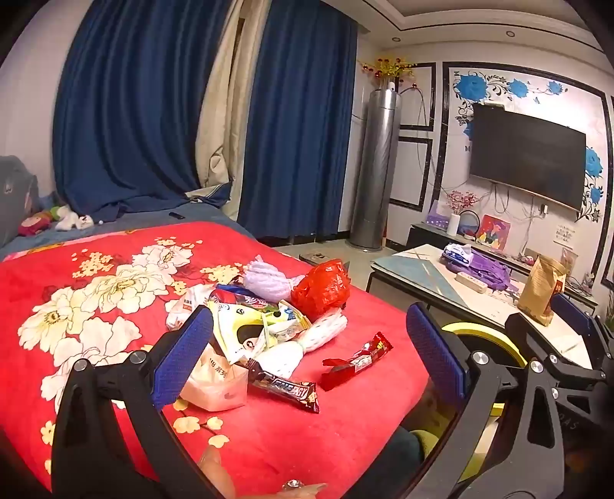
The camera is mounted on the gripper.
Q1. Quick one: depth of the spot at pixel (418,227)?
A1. ~1956 mm.

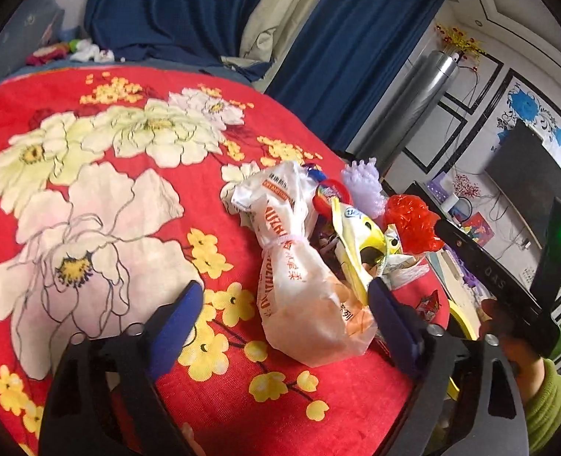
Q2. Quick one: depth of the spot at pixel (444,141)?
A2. ~1845 mm.

